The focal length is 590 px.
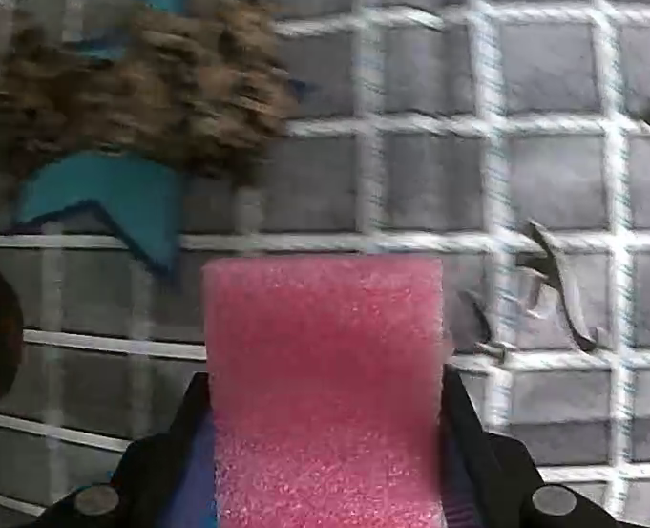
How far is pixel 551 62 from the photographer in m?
0.20

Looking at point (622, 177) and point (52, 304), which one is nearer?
point (622, 177)

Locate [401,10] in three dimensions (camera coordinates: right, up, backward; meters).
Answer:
(0.029, 0.097, -0.211)

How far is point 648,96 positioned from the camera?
188 mm

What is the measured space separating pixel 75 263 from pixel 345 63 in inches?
5.57

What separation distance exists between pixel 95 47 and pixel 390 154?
5.72 inches

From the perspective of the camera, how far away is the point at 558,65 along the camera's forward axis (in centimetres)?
19.6

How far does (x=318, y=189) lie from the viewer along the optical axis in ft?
0.71

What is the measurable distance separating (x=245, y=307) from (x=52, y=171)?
18.4 centimetres

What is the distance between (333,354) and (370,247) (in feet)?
0.36

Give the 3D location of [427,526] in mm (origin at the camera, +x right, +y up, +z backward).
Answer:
(19, -50, -103)

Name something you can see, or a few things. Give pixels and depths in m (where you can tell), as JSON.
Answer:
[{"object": "leopard bow", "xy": [140, 101]}, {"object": "pink sponge", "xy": [326, 426], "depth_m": 0.105}]

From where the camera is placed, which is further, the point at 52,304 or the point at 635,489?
the point at 52,304

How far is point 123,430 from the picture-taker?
23.4 centimetres

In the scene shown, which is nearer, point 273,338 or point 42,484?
point 273,338

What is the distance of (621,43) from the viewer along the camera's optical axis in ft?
0.63

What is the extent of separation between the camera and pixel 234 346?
0.11 metres

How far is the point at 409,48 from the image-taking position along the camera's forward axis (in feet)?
0.69
